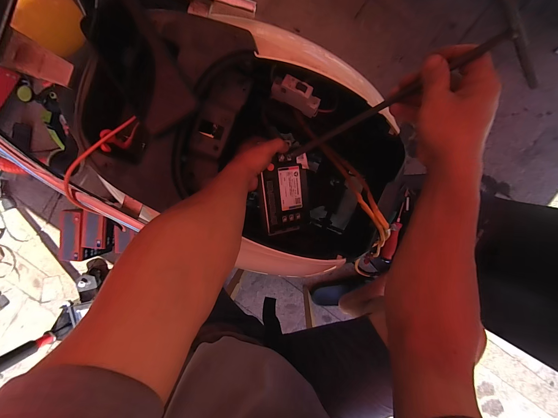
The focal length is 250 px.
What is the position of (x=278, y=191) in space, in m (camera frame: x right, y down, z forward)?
(0.000, -0.030, 0.434)

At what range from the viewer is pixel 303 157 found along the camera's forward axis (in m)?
0.44

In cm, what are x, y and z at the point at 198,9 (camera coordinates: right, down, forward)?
(-10.7, -26.6, 33.0)

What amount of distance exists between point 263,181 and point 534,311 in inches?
29.17

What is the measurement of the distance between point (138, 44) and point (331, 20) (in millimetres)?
784

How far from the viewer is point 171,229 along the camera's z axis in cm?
20.6

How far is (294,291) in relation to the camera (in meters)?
1.02

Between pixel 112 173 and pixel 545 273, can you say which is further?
pixel 545 273

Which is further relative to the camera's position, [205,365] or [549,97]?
[549,97]

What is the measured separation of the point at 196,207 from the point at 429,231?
240 millimetres

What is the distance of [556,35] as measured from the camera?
901 mm

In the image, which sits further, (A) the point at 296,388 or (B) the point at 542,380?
(B) the point at 542,380

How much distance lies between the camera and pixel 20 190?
101.1 centimetres

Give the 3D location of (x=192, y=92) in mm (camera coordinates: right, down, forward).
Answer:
(-111, -150, 318)

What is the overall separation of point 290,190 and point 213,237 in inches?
9.03

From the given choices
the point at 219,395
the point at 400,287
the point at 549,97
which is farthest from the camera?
the point at 549,97

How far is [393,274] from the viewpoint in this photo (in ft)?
0.96

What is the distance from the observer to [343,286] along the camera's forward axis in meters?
0.98

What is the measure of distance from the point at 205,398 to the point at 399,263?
239 millimetres

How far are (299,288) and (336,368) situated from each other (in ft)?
2.05

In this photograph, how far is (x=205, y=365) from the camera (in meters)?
0.25

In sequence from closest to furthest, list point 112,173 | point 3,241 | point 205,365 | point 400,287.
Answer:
point 205,365 < point 400,287 < point 112,173 < point 3,241

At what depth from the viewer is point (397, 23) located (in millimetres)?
942
